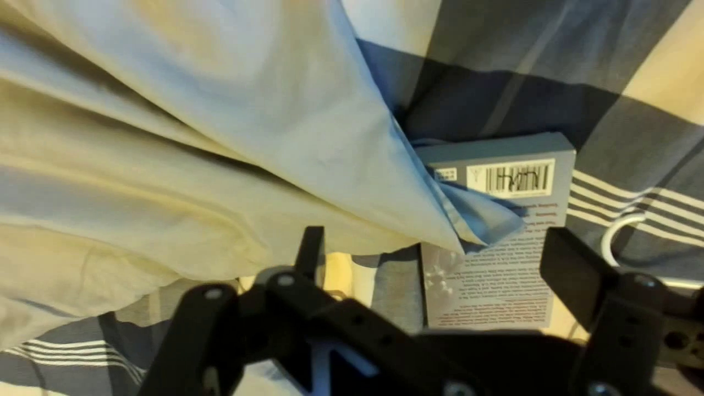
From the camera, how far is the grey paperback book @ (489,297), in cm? I'd estimate 33.2 cm.
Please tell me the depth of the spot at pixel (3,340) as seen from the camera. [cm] It's roughly 39.6 cm from the lens.
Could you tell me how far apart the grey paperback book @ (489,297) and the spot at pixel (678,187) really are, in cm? Looks like 15.8 cm.
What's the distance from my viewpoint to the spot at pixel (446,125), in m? About 0.282 m.
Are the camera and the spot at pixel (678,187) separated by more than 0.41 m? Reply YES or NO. NO
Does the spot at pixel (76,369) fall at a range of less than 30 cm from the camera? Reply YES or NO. NO
